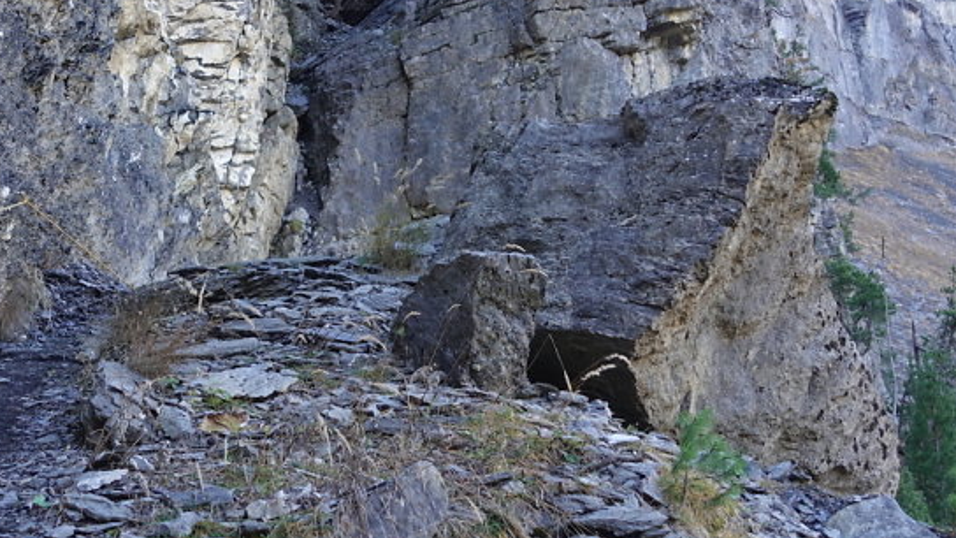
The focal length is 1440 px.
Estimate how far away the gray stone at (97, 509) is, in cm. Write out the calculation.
Edges: (64, 497), (129, 518)
True size ≈ 30.4 cm
Size in the image = sqrt((129 - 64)^2 + (518 - 497)^2) = 68 px
Distance = focal length * true size / size in the image = 1440 * 30.4 / 68 = 643.8 cm
